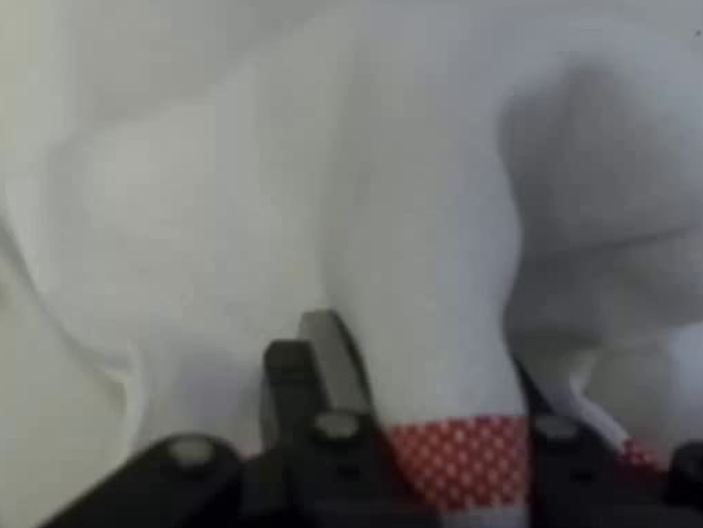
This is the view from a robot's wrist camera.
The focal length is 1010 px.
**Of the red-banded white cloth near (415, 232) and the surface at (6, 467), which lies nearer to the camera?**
Should be the red-banded white cloth near (415, 232).

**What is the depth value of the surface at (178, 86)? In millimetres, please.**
Approximately 192 millimetres.

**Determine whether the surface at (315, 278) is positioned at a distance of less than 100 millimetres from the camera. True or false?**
False.

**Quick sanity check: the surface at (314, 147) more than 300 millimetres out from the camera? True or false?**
False.

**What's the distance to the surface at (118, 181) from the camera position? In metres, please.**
The surface at (118, 181) sits about 0.189 metres away.

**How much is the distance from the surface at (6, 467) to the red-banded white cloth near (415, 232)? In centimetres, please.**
Best guess: 10.3 centimetres.

